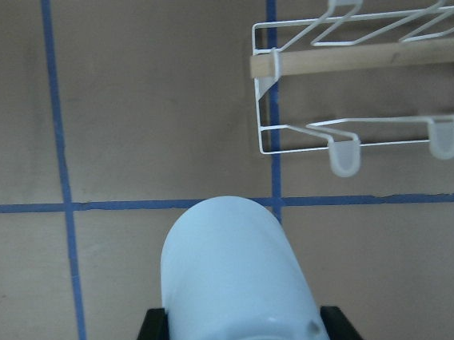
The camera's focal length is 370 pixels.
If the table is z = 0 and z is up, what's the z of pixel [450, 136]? Roughly 15.6cm
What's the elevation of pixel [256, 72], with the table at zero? Roughly 17.2cm
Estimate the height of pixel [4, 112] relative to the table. Roughly 0.0cm
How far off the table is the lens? Roughly 40.7cm
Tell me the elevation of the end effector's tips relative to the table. Roughly 25.8cm
